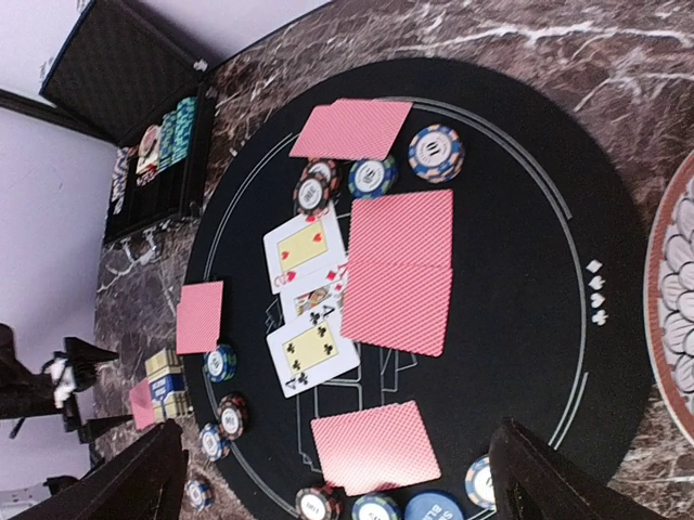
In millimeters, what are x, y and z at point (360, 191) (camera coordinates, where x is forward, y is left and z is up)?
(296, -19, 56)

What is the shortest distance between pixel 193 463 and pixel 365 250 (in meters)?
0.351

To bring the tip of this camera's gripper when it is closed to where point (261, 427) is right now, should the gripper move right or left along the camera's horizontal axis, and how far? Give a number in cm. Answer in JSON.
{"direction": "left", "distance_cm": 7.5}

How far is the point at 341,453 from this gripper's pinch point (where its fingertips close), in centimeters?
21.8

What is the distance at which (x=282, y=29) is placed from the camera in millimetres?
445

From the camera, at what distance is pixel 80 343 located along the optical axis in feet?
1.369

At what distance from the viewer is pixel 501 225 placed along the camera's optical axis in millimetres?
239

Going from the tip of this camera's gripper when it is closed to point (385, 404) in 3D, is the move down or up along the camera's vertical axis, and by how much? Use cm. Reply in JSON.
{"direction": "down", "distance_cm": 5.8}

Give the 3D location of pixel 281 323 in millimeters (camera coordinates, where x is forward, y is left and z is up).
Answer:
(342, 52, -59)

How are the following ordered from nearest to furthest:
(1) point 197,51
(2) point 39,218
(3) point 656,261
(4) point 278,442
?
(3) point 656,261, (4) point 278,442, (1) point 197,51, (2) point 39,218

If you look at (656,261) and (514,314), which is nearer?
(656,261)

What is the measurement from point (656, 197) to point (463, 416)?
0.198 m

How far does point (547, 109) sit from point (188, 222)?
431 mm

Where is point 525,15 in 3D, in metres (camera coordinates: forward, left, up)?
(0.242, -0.161, 0.210)

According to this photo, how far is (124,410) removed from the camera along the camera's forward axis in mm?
535

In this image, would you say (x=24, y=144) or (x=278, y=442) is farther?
(x=24, y=144)

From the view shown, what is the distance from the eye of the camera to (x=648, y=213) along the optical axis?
17.8 centimetres

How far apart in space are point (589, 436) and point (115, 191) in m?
0.739

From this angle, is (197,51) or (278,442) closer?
(278,442)

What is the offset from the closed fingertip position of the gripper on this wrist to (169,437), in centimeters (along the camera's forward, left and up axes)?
(-0.7, 4.6, 0.4)

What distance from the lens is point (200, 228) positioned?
449 millimetres

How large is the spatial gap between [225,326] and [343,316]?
157 mm

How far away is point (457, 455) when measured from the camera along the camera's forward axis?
22.8cm

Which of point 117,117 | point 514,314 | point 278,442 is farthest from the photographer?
point 117,117

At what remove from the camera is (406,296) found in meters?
0.273

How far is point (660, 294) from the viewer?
15.0 cm

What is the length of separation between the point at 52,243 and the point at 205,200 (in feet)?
1.578
